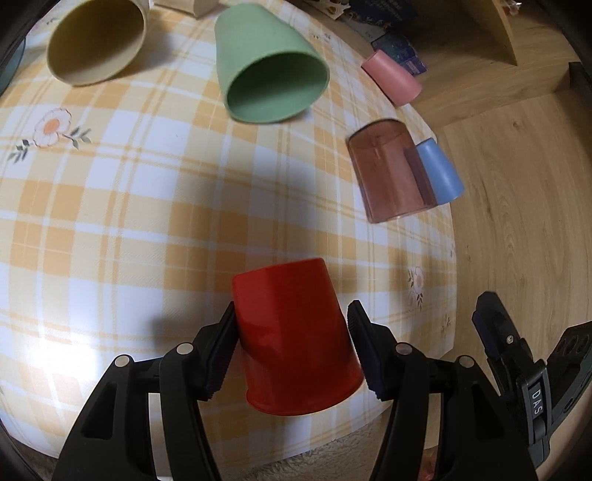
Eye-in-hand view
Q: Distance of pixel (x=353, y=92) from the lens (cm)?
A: Roughly 25.9 cm
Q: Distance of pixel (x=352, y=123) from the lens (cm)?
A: Roughly 23.7 cm
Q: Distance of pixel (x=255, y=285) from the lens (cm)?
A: Roughly 9.4 cm
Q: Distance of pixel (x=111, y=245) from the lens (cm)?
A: Roughly 9.0 cm
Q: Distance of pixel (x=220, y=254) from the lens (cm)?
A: Roughly 12.8 cm
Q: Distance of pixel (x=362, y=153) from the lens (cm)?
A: Roughly 19.9 cm
